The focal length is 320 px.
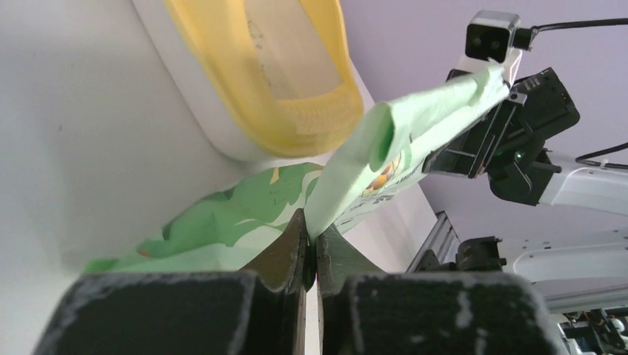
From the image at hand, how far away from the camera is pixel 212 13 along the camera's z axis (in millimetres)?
295

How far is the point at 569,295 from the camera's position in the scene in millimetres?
742

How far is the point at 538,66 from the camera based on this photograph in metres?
0.679

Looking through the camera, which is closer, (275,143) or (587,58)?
(275,143)

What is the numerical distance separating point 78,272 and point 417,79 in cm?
79.9

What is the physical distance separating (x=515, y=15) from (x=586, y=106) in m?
0.511

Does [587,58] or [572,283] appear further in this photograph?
[572,283]

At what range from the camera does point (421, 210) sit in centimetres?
75.1

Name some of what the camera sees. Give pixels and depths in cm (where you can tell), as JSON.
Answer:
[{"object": "box", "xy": [311, 122], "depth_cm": 38.2}, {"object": "green film", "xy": [349, 170]}]

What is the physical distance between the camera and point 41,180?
0.238 meters

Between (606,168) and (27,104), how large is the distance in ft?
2.023

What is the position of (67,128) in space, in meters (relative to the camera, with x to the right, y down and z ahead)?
(-0.209, -0.042, 0.265)

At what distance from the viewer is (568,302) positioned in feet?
2.405

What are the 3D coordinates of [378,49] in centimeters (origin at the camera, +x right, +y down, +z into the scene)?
(16.7, -34.4, 84.7)

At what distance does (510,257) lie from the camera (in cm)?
49.3

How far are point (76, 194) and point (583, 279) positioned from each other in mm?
956

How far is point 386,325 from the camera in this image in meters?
0.031

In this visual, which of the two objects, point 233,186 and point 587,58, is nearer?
point 233,186
